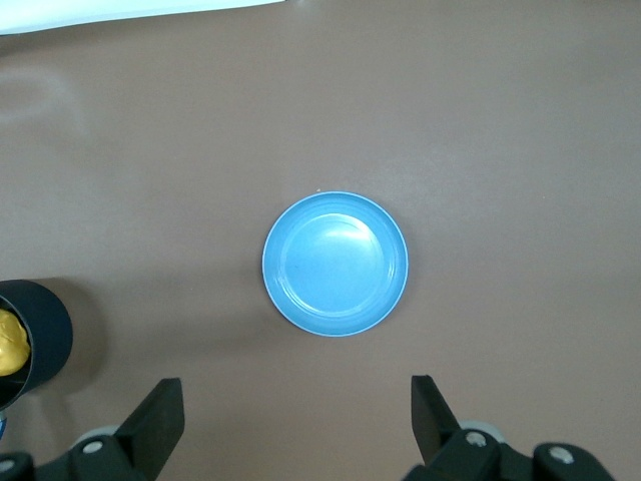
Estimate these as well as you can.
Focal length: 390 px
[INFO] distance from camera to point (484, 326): 0.548 metres
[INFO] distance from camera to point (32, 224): 0.557 metres
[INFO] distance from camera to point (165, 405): 0.132 metres
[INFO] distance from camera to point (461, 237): 0.545 metres
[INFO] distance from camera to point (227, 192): 0.550 metres
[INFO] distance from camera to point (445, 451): 0.100 metres
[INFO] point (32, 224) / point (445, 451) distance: 0.648 metres
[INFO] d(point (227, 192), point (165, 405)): 0.443 metres
